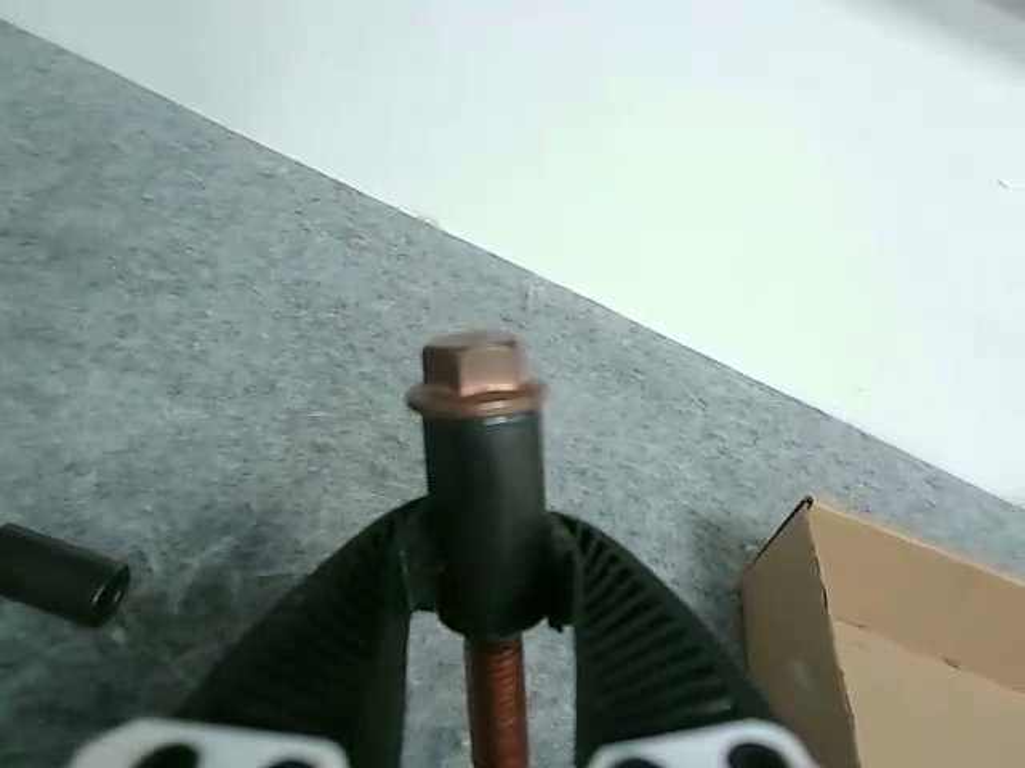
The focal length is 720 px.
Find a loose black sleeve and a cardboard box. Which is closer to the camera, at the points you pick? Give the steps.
Loose black sleeve: pixel (63, 573), depth ≈ 18.7 cm
Cardboard box: pixel (897, 631), depth ≈ 29.2 cm
Depths: 18.7 < 29.2
Closer to the camera: loose black sleeve
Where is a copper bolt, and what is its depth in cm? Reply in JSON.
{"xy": [473, 370], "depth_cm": 10.9}
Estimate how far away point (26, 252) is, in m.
0.30
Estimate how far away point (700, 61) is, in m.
0.38
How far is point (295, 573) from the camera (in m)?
0.22
